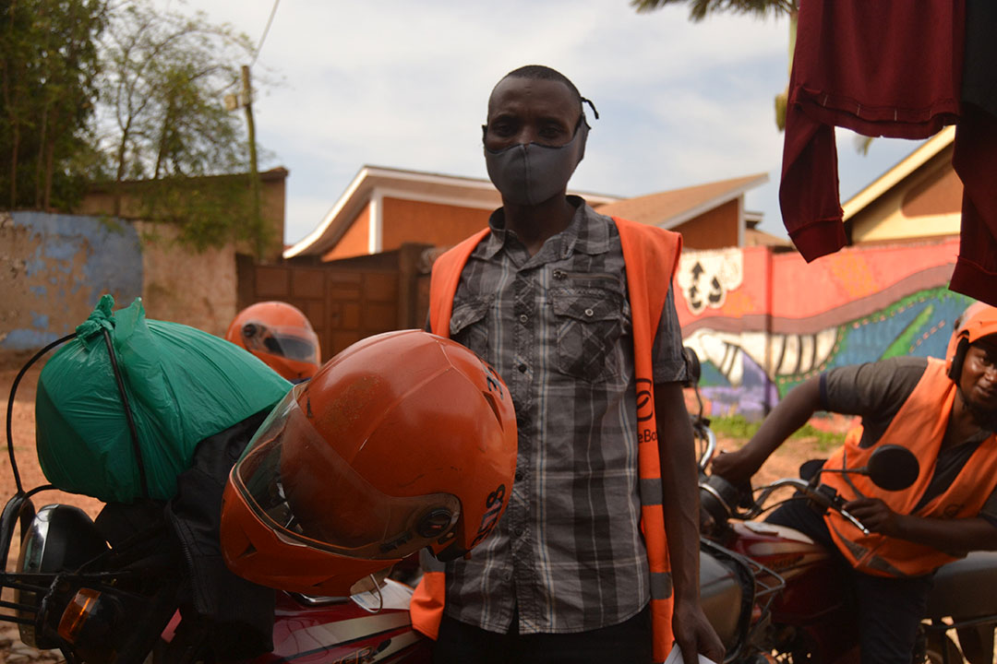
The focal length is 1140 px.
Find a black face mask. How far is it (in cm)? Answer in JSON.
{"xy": [535, 168], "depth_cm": 166.9}
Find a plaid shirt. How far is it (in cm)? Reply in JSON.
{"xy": [559, 430], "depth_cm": 158.1}
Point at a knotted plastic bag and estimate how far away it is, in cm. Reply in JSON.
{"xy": [157, 402], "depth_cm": 140.3}
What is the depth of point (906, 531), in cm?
217.1
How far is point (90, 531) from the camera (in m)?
1.46
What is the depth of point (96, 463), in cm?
140.4
